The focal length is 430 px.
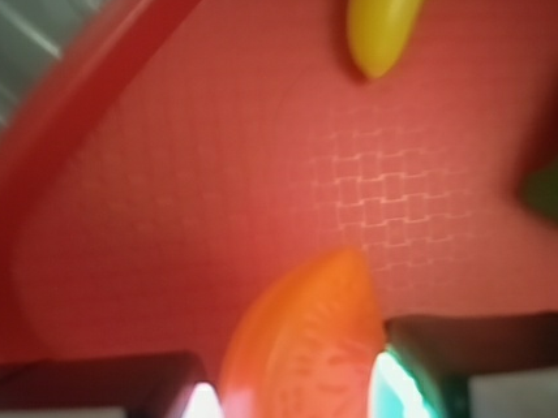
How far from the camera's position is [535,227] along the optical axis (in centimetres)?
16.4

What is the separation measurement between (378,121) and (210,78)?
6.2 cm

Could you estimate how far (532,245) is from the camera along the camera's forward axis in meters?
0.16

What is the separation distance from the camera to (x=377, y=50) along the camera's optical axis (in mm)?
142

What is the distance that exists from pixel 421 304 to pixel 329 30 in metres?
0.11

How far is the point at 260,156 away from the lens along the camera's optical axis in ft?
0.51

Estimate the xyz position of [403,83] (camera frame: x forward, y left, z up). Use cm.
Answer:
(15.8, -4.6, 4.6)

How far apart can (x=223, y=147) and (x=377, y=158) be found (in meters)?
0.06

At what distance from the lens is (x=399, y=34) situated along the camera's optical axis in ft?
0.46

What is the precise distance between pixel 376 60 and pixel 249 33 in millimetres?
46

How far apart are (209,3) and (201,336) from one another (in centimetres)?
11.8

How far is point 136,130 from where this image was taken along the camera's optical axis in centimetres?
15.1

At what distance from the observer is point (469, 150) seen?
0.527ft

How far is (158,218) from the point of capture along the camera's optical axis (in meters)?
0.15

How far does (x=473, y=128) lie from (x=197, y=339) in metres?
0.13

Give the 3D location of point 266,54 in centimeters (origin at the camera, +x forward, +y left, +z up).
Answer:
(15.4, 0.4, 5.5)

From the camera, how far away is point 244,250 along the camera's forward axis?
0.506ft

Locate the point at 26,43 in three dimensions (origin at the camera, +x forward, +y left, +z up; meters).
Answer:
(0.155, 0.091, 0.060)
